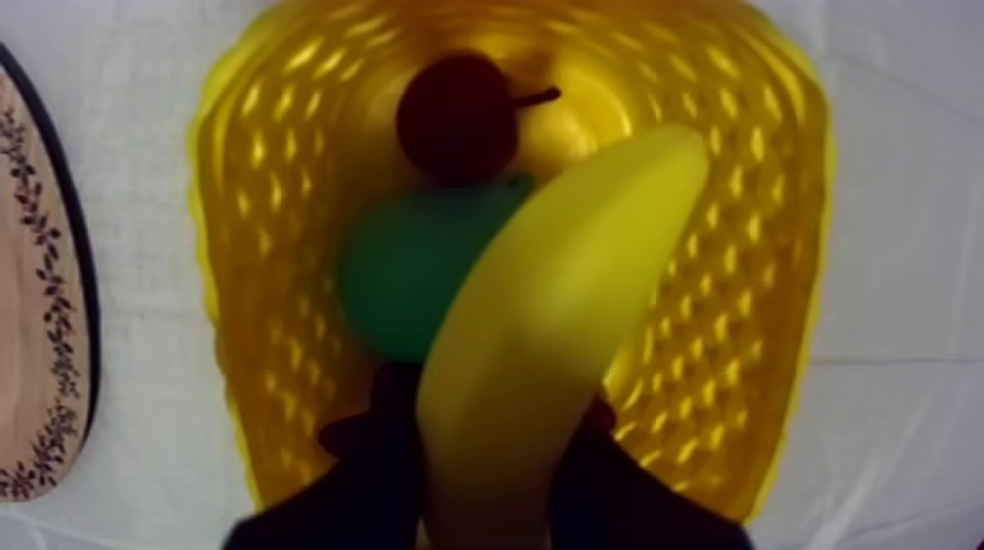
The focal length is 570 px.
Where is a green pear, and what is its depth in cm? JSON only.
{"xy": [397, 278], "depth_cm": 18.1}
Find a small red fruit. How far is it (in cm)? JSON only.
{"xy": [459, 116], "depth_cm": 18.8}
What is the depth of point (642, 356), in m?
0.26
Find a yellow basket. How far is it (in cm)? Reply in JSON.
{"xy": [220, 293], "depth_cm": 13.0}
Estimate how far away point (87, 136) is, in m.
0.20
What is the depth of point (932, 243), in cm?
28.3
